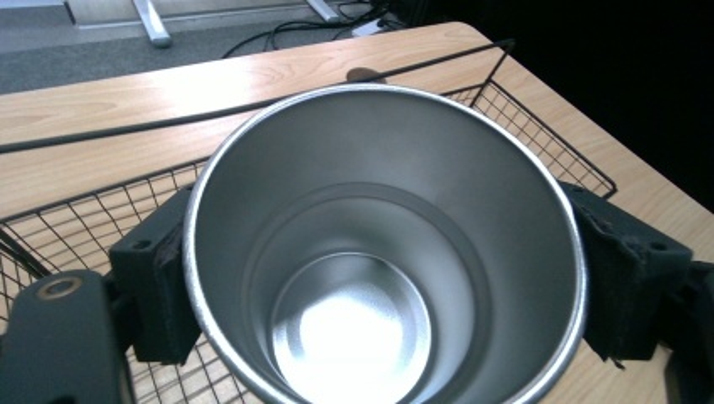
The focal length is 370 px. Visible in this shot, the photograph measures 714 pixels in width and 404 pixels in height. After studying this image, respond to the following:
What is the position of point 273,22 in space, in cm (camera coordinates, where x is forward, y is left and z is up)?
(172.6, 39.6, 85.3)

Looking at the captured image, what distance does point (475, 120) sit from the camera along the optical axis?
92 millimetres

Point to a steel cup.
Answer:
[383, 253]

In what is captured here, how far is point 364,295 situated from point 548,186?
0.209 feet

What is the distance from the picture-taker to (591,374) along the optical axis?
0.878ft

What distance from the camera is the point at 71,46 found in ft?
4.502

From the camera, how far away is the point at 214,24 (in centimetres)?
162.2

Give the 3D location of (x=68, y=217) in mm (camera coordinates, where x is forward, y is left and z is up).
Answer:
(264, 210, -11)

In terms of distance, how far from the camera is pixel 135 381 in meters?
0.210

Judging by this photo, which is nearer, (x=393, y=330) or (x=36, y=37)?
(x=393, y=330)

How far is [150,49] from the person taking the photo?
56.69 inches

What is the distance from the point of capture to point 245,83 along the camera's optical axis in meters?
0.389

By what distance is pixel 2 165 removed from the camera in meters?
0.278

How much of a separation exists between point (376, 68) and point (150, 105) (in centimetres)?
25.5

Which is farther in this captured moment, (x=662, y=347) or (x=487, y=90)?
(x=487, y=90)

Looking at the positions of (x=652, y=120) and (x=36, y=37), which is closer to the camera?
(x=652, y=120)

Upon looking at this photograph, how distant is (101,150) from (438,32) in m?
0.460

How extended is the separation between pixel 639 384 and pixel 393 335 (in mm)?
272
